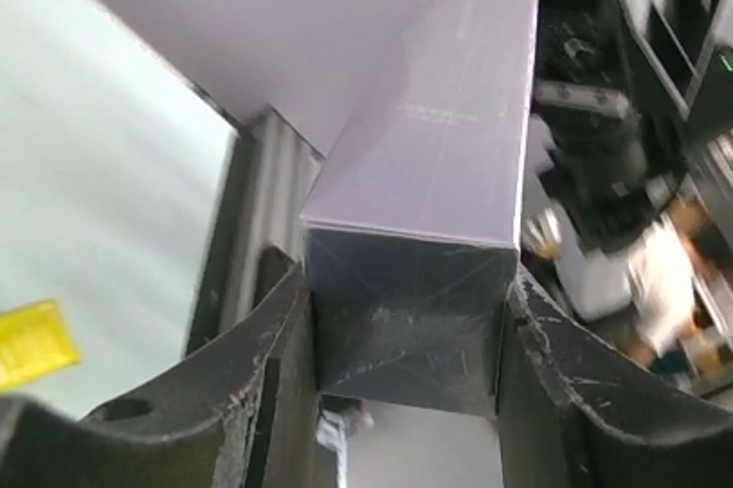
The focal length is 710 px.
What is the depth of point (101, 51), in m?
0.587
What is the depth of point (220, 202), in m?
0.627
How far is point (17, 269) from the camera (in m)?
0.408
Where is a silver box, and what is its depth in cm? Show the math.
Location: (409, 216)
Edges: (323, 169), (520, 185)
Apparent size = √((520 - 323)² + (185 - 169)²) = 198 px
Physical size ≈ 3.6 cm
Depth = focal length × physical size / apparent size = 710 × 3.6 / 198 = 12.9 cm
